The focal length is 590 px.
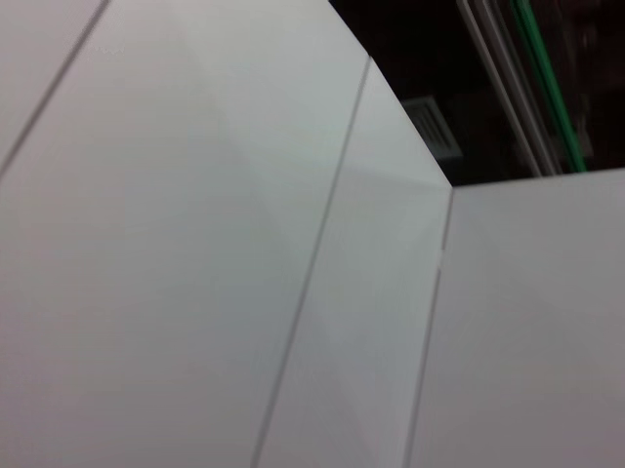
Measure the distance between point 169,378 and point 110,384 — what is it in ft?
0.225

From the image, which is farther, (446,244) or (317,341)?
(446,244)

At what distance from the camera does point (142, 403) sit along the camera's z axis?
58.4cm

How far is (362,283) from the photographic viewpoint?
3.082ft

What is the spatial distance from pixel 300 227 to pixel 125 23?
339mm

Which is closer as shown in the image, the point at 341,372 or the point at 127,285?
the point at 127,285

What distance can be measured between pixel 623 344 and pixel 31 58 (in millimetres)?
909

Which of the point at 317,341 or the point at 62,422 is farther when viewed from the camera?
the point at 317,341

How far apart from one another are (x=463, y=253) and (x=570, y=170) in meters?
2.142

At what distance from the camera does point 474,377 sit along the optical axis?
1.029 m

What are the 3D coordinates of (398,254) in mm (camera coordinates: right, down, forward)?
(164, 32, 1048)

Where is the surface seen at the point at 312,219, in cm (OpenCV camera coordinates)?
(0.8, -2.4, 83.6)

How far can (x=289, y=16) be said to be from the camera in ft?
2.669

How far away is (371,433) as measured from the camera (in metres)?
0.936

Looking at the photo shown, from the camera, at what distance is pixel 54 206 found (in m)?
0.533

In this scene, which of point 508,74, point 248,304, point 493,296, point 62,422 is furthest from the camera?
point 508,74

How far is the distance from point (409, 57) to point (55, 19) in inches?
97.06

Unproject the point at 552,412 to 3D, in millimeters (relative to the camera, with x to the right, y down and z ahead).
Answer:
(386, 277, 942)

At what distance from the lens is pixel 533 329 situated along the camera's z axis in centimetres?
102.5

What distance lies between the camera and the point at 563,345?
3.240ft

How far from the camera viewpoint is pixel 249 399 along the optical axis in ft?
2.320

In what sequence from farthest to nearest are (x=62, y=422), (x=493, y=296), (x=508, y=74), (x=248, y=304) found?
(x=508, y=74)
(x=493, y=296)
(x=248, y=304)
(x=62, y=422)

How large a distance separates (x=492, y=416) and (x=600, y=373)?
17.9cm
